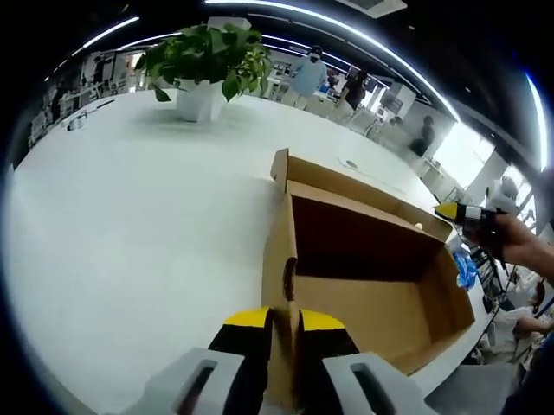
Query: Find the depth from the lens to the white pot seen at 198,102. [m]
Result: approx. 0.350 m
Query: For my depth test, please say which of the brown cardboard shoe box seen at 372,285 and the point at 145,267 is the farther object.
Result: the brown cardboard shoe box seen at 372,285
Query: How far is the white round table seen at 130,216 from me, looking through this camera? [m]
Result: approx. 0.176 m
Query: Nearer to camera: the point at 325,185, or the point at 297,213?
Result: the point at 297,213
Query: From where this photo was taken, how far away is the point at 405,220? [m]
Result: approx. 0.298 m
